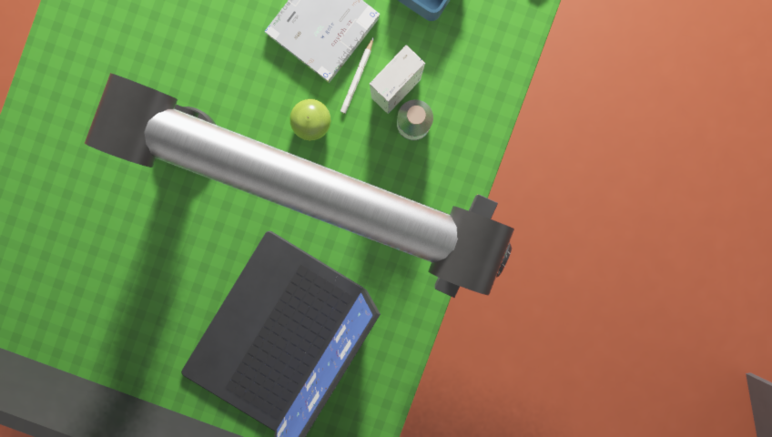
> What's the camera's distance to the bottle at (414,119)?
1.21 metres
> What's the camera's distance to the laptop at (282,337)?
1.34 metres
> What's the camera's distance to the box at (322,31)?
1.32 metres
